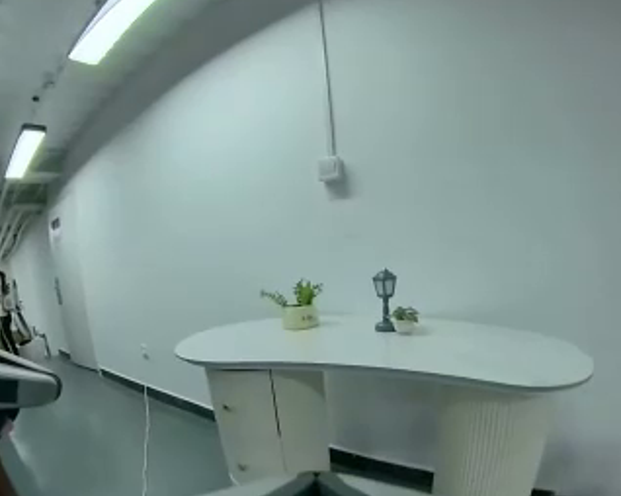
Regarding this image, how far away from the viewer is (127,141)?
2040 mm

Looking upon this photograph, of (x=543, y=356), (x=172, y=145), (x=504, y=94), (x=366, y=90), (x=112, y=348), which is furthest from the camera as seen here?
(x=112, y=348)

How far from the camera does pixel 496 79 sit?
0.833 metres

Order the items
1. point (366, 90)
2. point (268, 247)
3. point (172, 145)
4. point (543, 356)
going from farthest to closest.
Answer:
point (172, 145) > point (268, 247) > point (366, 90) > point (543, 356)

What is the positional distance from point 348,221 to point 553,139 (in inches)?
29.01

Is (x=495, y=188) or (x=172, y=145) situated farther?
(x=172, y=145)

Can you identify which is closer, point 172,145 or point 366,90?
point 366,90

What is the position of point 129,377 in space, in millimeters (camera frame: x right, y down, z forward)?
(-1619, 1059, 2190)

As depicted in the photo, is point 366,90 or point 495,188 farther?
point 366,90

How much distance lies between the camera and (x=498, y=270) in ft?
2.777

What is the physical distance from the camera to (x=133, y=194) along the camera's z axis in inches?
77.81

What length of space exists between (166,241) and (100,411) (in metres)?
1.557

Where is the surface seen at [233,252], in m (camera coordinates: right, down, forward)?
(-0.380, 0.017, 1.455)

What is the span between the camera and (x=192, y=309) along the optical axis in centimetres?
164.5

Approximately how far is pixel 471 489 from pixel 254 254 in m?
1.226

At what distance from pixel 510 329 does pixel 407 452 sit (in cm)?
69.1

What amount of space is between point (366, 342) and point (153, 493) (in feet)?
4.396

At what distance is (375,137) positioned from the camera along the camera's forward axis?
3.537 ft

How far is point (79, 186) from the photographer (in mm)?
2602

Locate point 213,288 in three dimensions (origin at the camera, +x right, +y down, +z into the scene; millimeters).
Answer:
(-519, 200, 1537)

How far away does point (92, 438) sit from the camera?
1476 millimetres

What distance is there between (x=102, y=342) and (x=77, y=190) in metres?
1.554

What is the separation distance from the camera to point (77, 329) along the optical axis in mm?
2804
